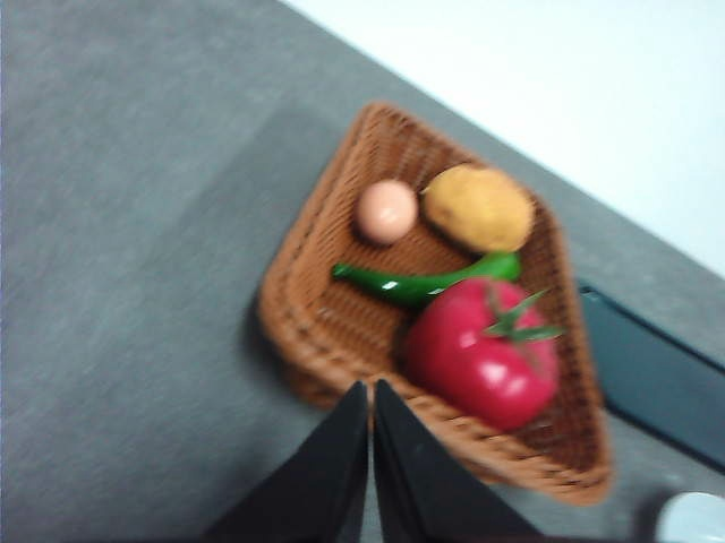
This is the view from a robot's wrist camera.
**Question:** Which object, pixel (657, 420) or the basket at pixel (312, 328), has more distance to the camera?
**Answer:** pixel (657, 420)

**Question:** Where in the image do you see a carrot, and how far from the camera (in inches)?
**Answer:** not visible

**Question:** How far does the tomato lie from the point of view of this shot, in inches?
**Answer:** 9.8

